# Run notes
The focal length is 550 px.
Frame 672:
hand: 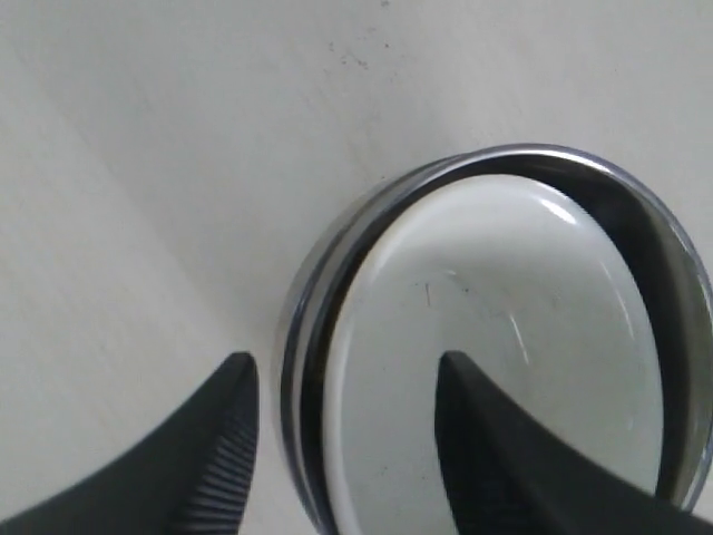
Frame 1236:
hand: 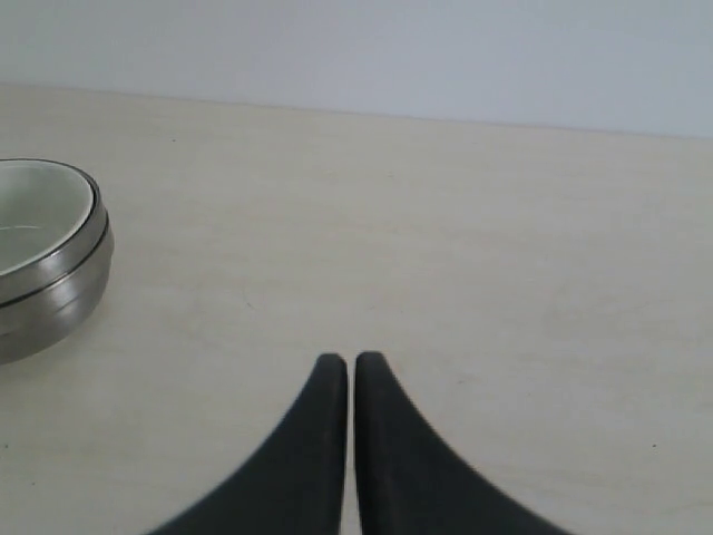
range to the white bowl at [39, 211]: 36.4 centimeters.
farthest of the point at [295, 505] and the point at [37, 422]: The point at [37, 422].
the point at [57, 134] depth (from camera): 58.8 centimeters.
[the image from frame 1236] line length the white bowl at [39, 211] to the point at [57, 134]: 26.6 centimeters.
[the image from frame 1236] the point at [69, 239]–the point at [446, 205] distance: 31.4 centimeters.
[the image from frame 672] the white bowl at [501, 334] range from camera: 21.0 centimeters.
